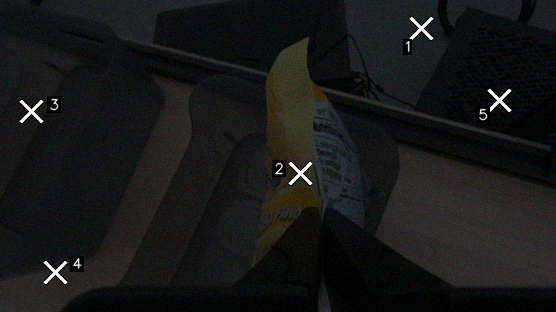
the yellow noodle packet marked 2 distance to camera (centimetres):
11.4
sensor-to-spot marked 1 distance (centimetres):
118.1
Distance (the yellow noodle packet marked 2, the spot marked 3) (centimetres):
34.8
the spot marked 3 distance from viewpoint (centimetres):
33.8
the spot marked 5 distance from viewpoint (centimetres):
52.4
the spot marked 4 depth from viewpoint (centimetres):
28.8
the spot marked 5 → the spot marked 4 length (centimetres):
64.2
